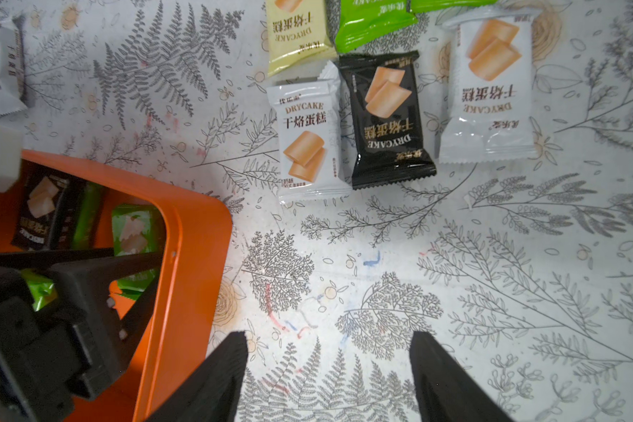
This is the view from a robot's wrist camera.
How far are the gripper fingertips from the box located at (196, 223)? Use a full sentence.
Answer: Distance from the claw tips to the box located at (196, 223) is estimated at 12 cm.
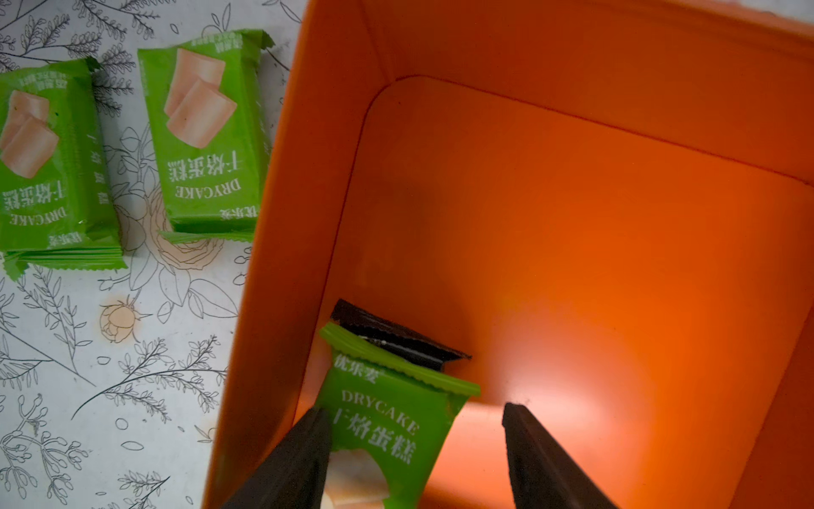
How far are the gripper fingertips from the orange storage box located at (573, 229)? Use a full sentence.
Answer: Distance from the claw tips to the orange storage box located at (573, 229) is estimated at 9 cm.
